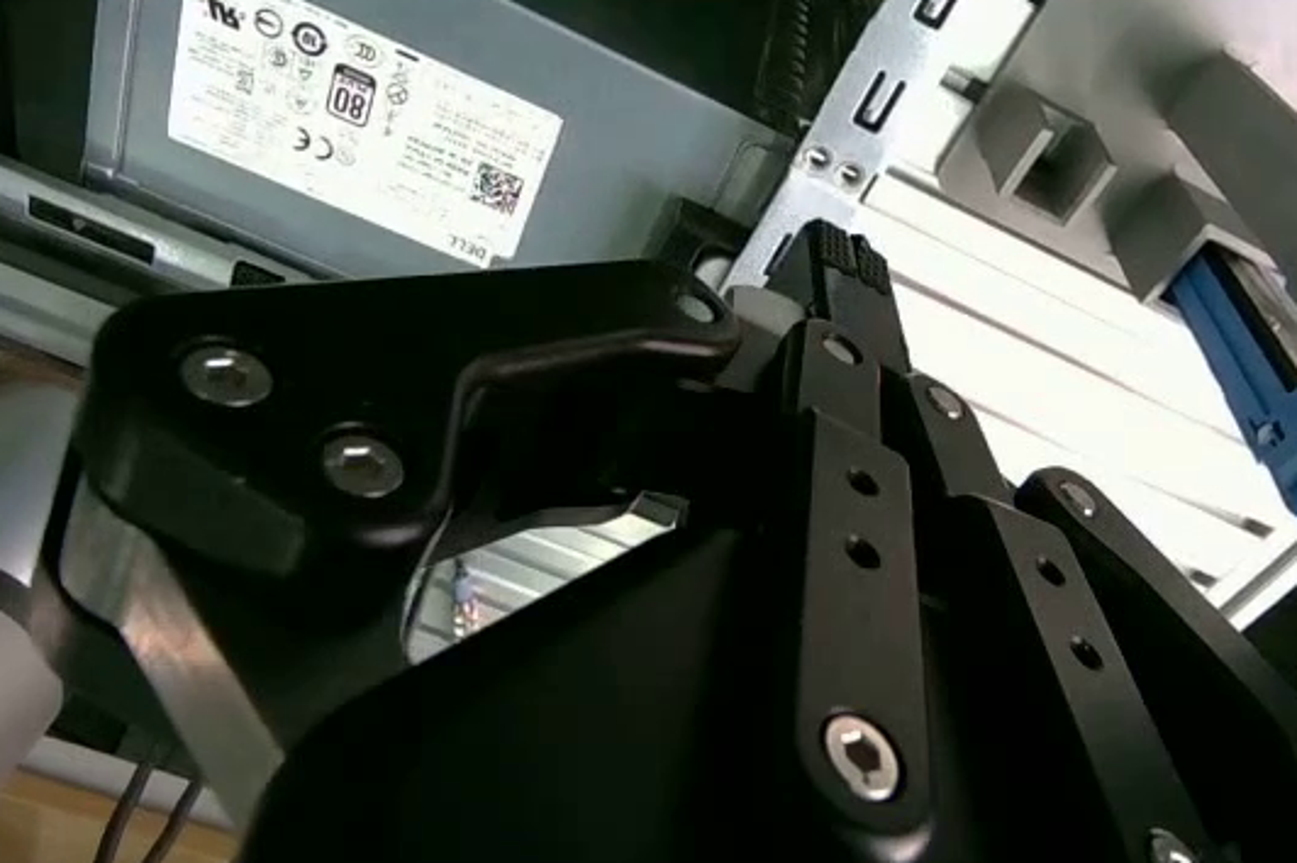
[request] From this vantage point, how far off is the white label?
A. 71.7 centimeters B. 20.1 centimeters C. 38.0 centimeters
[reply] B
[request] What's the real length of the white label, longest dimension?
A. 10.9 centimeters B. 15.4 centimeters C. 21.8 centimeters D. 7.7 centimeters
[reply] D
